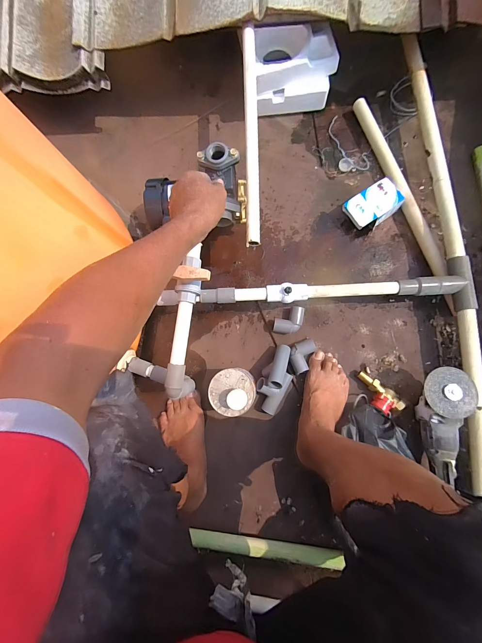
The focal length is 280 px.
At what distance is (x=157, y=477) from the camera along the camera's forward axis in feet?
0.989

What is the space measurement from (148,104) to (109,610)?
1.082 m

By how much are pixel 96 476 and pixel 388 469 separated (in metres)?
0.315

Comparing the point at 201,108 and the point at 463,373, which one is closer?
the point at 463,373

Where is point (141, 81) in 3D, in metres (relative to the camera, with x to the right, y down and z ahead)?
(-0.290, -0.703, 0.814)

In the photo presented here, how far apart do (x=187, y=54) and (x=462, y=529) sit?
1.133m

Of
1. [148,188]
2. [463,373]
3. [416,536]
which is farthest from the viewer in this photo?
[148,188]

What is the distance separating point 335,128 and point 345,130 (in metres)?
0.029

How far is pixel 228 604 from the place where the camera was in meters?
0.309

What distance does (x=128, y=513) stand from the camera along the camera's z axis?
0.813 feet

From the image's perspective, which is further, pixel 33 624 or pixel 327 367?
pixel 327 367

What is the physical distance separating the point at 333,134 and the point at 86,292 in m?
0.808

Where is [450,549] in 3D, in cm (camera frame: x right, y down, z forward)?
(15.6, 16.9, 20.7)

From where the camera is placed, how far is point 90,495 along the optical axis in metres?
0.224

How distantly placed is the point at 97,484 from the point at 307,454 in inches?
17.32

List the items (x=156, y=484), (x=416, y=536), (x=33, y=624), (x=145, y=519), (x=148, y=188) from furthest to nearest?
(x=148, y=188) > (x=156, y=484) > (x=145, y=519) > (x=416, y=536) > (x=33, y=624)

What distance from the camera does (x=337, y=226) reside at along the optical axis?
0.722m

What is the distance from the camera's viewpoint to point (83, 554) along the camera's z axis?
0.218 meters

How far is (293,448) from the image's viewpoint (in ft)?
2.139

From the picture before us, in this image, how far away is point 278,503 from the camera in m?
0.634

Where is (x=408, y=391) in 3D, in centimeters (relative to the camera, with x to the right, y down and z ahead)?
(38.4, 16.0, 63.8)

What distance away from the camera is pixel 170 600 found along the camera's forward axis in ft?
0.961

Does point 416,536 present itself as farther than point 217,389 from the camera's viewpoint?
No
